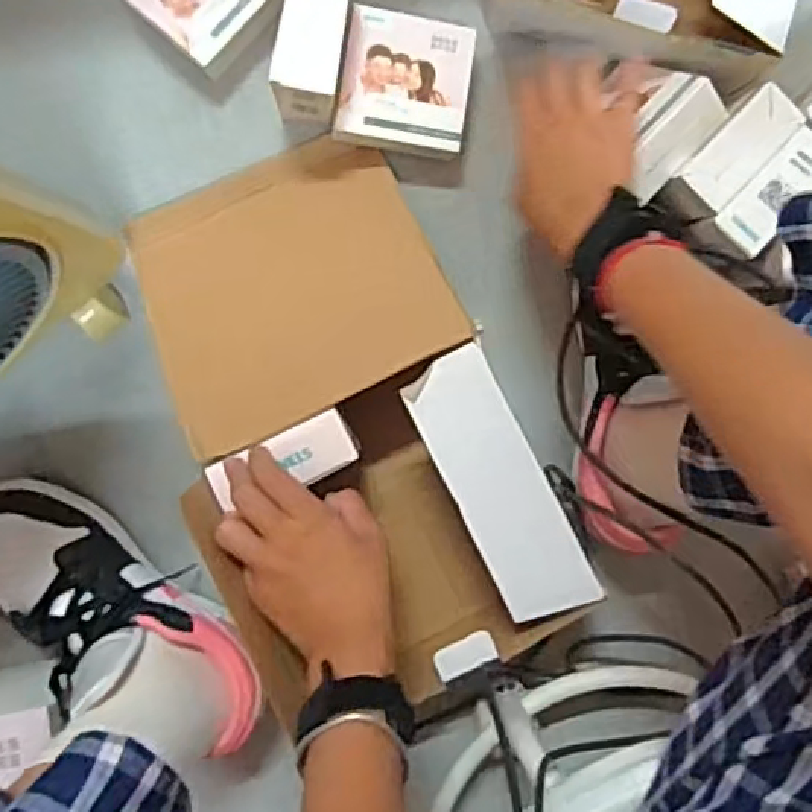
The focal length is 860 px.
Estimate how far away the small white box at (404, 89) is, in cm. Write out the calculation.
Opposite edges: (419, 16), (395, 152)
True span ≈ 10.5 cm
Span in pixels = √((419 - 395)² + (152 - 16)²) = 138 px
Distance = focal length · true span / span in pixels = 860 · 10.5 / 138 = 65.4 cm
